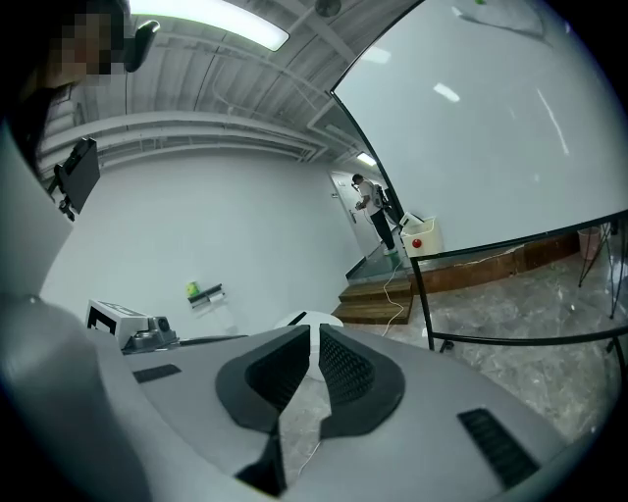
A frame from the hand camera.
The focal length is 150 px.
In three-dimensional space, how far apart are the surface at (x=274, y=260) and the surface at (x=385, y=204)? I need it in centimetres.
About 212.2 centimetres apart.
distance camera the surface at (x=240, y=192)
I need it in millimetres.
Close to 1496 millimetres.
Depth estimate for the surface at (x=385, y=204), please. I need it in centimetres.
Maybe 244.6 centimetres.
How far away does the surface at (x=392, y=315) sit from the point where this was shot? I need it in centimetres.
133.6 centimetres or so.
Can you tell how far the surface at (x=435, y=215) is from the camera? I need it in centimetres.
The depth is 44.8 centimetres.
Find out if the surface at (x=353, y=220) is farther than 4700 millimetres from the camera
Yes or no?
no
